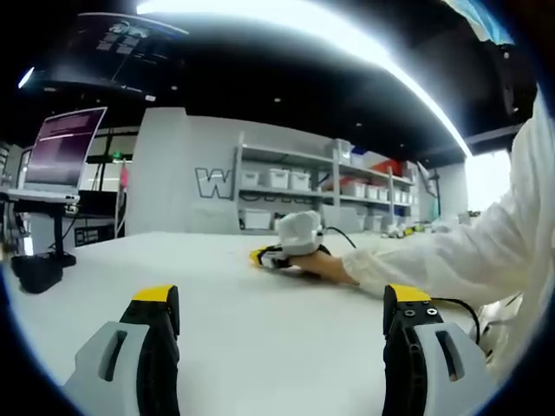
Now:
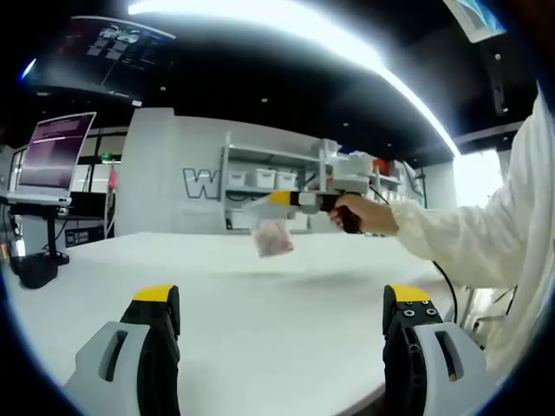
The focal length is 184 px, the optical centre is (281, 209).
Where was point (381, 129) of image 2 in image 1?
[393, 129]
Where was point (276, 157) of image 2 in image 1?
[289, 157]
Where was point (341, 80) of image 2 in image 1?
[352, 79]
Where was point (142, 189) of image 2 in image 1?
[154, 188]
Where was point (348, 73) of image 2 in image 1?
[360, 72]
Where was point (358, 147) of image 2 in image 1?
[371, 148]
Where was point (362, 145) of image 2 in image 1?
[375, 145]
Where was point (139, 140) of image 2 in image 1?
[150, 140]
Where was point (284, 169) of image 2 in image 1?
[297, 169]
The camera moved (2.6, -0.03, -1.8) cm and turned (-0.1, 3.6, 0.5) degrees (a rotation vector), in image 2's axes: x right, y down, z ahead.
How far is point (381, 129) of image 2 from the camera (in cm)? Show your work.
In image 1: (393, 129)
Lens distortion: too large to triangulate
Estimated depth ≈ 300.1 cm
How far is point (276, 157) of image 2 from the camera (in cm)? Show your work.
In image 1: (289, 157)
Lens distortion: small
Corrected for the turn = (289, 157) rotated by (0.1, -3.6, -0.5) degrees = (277, 157)
Shift in x = 277 − 276 = 1 px, too small to triangulate
Estimated depth ≈ 232.9 cm
